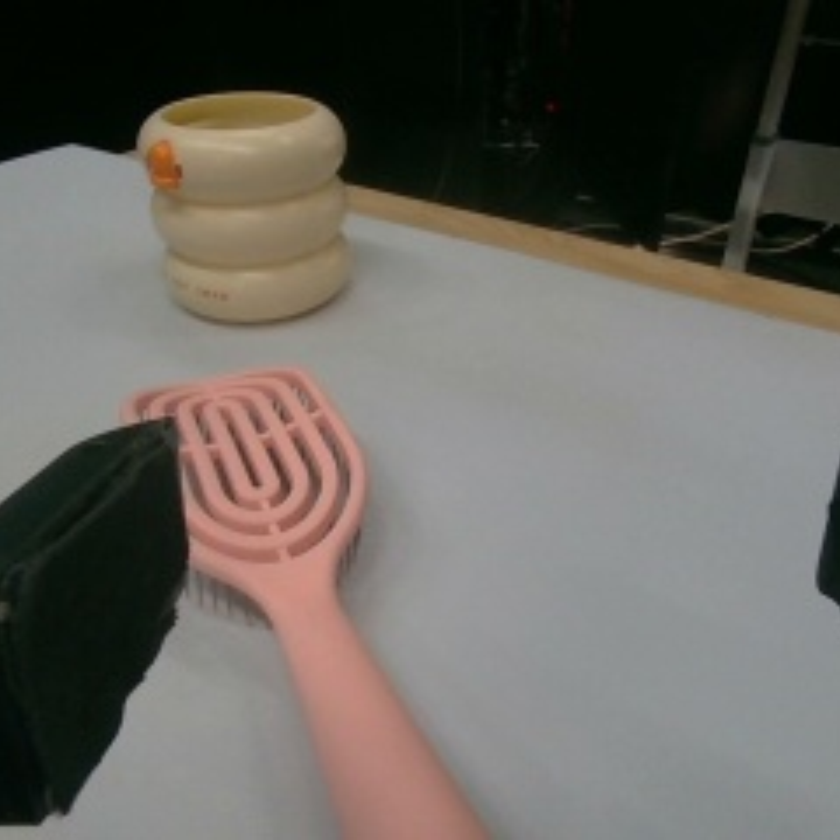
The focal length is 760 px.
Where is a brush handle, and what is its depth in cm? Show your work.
Position in the image: (397, 796)
Edges: (319, 761), (404, 706)
Apparent size = √((404 − 319)² + (761 − 706)²) = 101 px
Real size ≈ 2.4 cm
Distance = focal length × real size / apparent size = 760 × 2.4 / 101 = 18.1 cm
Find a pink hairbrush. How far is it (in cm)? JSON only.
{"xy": [271, 453], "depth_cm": 27.0}
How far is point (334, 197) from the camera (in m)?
0.392
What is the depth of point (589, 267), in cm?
51.1
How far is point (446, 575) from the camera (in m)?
0.258
